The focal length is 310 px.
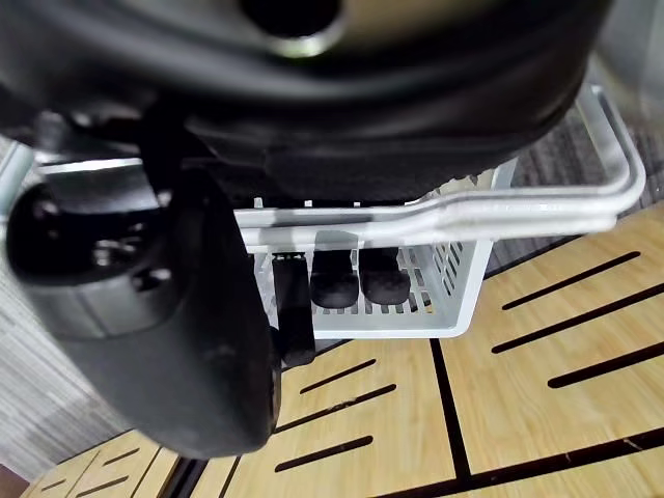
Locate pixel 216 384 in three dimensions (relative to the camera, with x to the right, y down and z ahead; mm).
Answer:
(-22, 24, 57)

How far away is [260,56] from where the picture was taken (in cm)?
3.9

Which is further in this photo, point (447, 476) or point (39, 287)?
point (447, 476)

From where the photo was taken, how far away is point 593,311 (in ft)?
1.262

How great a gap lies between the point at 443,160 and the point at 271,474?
0.610m

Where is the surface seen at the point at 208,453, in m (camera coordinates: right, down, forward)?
(-0.028, 0.043, 0.067)

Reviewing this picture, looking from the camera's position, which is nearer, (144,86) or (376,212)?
(144,86)

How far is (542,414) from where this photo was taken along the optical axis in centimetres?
32.9

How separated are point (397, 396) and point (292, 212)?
45.1 cm

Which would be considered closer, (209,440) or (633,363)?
(209,440)

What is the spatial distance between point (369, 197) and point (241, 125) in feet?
0.125

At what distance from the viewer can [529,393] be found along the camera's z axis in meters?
0.355

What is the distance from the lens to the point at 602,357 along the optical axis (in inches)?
13.23

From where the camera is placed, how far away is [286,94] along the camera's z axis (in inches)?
1.69

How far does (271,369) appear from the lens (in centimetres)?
7.9

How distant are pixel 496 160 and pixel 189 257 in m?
0.055

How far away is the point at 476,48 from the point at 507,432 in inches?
15.92

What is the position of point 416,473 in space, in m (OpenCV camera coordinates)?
(0.091, 0.256, 0.365)

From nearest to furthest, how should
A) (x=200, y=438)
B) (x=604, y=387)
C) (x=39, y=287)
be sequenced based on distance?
(x=39, y=287) → (x=200, y=438) → (x=604, y=387)

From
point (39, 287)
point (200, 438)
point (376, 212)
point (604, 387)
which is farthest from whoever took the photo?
point (604, 387)

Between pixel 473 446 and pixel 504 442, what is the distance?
3.4 centimetres

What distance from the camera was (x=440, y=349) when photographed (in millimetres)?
489

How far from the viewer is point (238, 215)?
0.336ft
